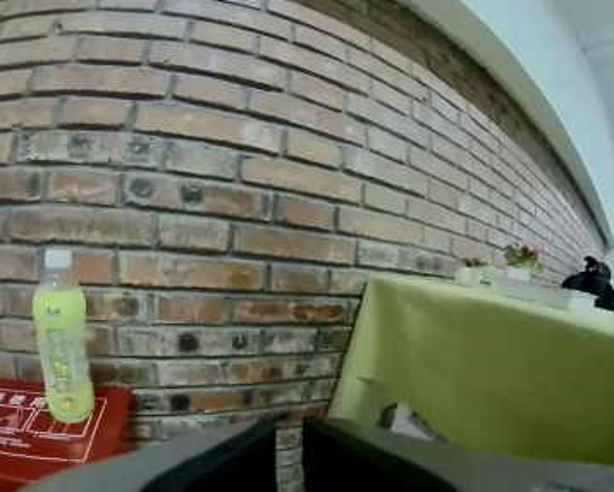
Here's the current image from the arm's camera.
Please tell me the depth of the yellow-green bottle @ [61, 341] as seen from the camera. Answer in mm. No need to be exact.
202 mm
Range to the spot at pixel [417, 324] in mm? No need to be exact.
384 mm
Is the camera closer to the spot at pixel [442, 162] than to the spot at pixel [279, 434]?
nope
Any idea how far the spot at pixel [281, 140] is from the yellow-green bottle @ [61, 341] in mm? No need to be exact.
434 mm
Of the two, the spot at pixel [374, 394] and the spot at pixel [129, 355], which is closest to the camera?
the spot at pixel [129, 355]
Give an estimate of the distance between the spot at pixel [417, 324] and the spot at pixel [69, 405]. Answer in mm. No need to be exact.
503 mm
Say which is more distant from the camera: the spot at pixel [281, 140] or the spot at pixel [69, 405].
the spot at pixel [281, 140]
